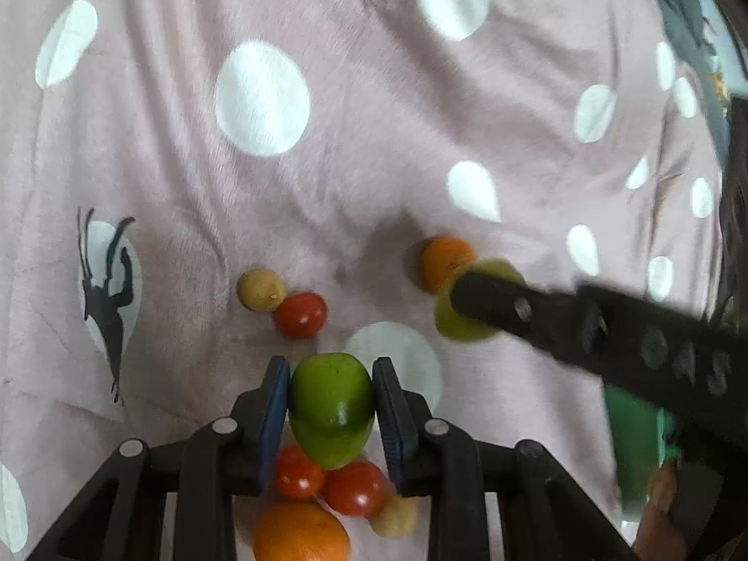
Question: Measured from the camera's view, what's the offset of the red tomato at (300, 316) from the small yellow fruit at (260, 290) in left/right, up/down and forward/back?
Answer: 0.019 m right, 0.012 m down, 0.003 m forward.

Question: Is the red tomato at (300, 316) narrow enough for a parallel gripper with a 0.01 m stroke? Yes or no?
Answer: No.

